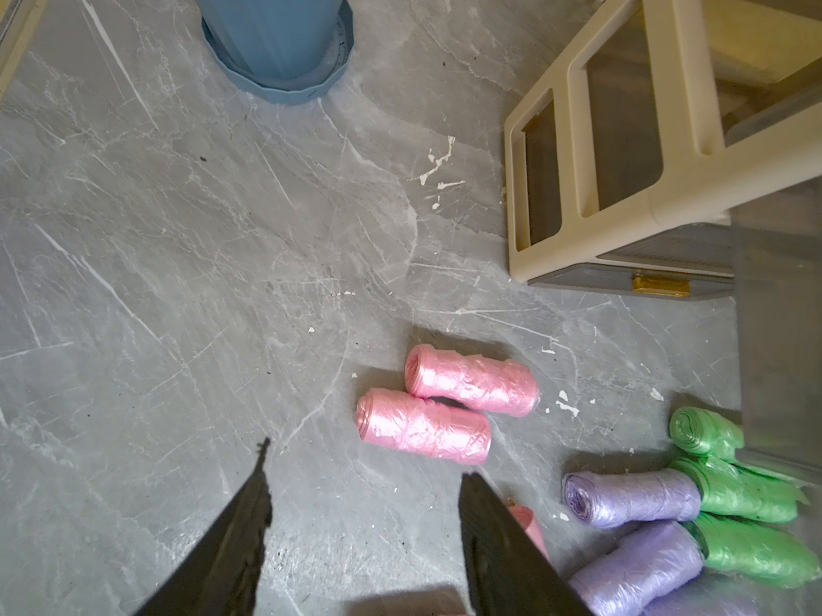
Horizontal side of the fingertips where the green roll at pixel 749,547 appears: right
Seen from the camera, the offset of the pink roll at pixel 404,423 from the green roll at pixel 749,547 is 290 mm left, 109 mm up and 35 mm back.
